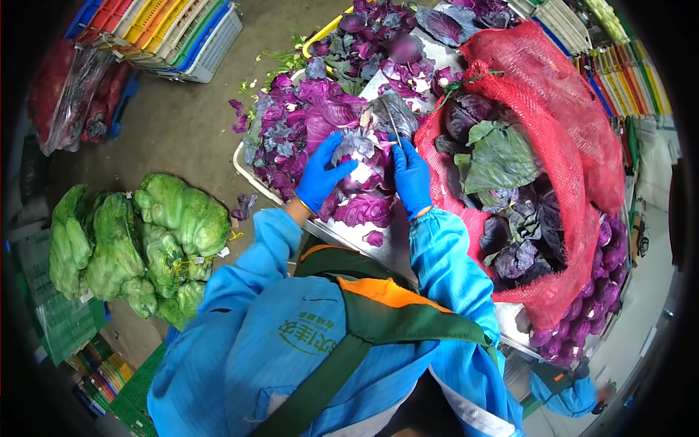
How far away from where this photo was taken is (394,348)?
0.579ft

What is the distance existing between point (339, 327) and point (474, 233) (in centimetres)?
48.2

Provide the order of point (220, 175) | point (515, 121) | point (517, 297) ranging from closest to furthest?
point (515, 121), point (517, 297), point (220, 175)

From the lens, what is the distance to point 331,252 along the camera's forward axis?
477 millimetres

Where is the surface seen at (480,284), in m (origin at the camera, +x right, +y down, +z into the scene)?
(0.218, 0.113, 0.306)

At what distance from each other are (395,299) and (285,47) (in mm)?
1522

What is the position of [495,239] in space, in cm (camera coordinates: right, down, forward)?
(41.6, 6.7, 52.0)

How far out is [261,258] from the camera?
0.341 m

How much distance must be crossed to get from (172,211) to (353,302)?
1259 mm

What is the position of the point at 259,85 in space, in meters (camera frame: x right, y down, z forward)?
(-0.544, -0.810, 1.144)

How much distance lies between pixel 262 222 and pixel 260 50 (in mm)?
1362

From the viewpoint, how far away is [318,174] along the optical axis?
0.381 meters

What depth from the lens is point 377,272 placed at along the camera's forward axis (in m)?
0.411

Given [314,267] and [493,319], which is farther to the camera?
[314,267]

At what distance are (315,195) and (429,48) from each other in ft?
1.646

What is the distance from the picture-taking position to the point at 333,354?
0.158m

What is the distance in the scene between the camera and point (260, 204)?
4.096ft

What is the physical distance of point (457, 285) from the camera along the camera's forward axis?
31.2cm

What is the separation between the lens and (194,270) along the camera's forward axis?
116.0 centimetres

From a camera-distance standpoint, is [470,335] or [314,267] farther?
[314,267]

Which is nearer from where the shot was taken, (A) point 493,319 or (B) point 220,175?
(A) point 493,319

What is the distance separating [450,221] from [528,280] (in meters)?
0.331

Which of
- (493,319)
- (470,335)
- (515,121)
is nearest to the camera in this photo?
(470,335)
